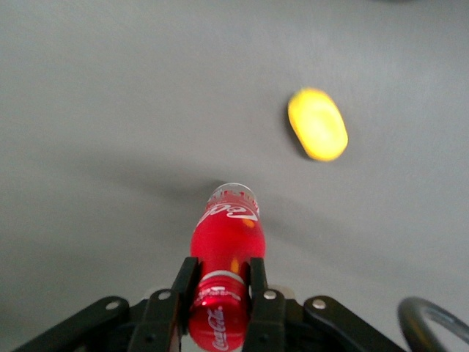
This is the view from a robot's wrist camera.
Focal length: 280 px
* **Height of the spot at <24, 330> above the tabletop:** 0.0 centimeters
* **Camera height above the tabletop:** 34.6 centimeters
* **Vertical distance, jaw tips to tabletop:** 20.5 centimeters
